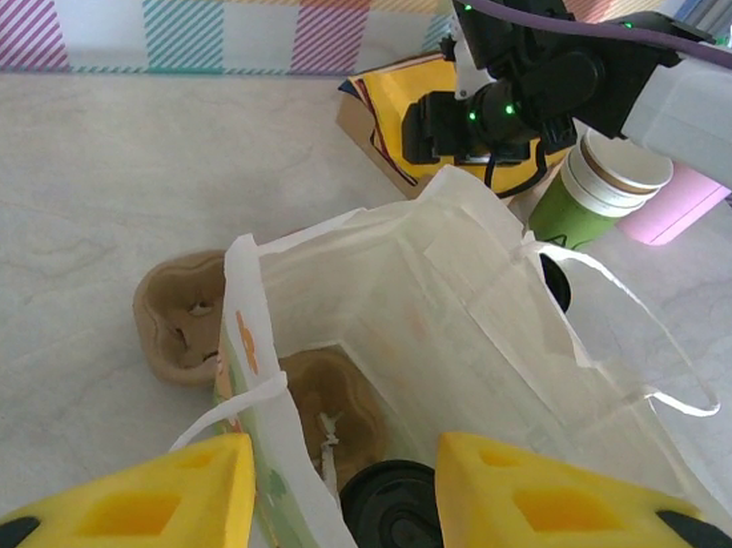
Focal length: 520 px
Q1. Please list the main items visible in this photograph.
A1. White bag, brown pulp trays, black lids, stacked cups, yellow cloth, robot arm

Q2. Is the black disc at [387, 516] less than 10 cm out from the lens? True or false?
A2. false

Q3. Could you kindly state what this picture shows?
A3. The picture shows an open white paper bag holding a brown pulp tray and a black lid, with cups, a yellow cloth and part of a robot arm nearby.

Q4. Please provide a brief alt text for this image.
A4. Robot gripper above an open paper bag

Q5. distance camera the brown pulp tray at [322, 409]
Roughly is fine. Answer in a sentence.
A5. Its depth is about 42 cm.

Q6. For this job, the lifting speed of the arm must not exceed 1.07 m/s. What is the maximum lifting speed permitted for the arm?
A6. The maximum permitted lifting speed is 1.07 m/s.

